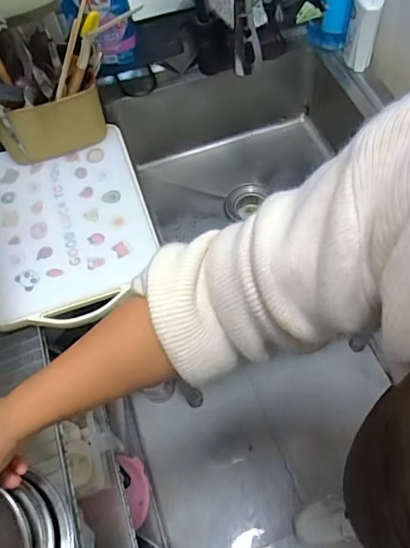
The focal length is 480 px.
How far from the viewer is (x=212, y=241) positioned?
403 millimetres

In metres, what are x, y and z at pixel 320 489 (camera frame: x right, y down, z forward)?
(0.318, 0.591, 1.348)

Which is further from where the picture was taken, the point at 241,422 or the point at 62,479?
the point at 241,422

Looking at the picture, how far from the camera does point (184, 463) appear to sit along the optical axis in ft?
4.402

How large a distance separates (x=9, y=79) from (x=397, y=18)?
70.2 centimetres

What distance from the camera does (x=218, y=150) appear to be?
114.8cm

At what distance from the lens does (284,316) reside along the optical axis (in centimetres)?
32.9

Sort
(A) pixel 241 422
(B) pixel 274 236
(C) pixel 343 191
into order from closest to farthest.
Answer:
(C) pixel 343 191 → (B) pixel 274 236 → (A) pixel 241 422

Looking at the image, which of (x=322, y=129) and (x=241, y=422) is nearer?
(x=322, y=129)

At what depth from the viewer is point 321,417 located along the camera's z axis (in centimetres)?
138.6

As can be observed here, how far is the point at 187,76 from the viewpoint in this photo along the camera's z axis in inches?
40.16

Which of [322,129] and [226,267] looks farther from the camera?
[322,129]

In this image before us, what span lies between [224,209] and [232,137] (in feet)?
0.633

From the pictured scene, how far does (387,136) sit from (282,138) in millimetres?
945

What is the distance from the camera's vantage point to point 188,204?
1.091m

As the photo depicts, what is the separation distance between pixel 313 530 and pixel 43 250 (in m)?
0.978

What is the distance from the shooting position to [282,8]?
0.918m

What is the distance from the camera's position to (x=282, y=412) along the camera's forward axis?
1386 millimetres

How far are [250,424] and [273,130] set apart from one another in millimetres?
803

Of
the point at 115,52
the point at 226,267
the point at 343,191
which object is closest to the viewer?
the point at 343,191

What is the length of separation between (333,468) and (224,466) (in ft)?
1.004

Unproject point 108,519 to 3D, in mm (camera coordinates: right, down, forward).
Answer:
(-171, 439, 906)

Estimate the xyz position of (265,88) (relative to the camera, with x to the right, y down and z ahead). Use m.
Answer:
(0.135, -0.415, 1.055)
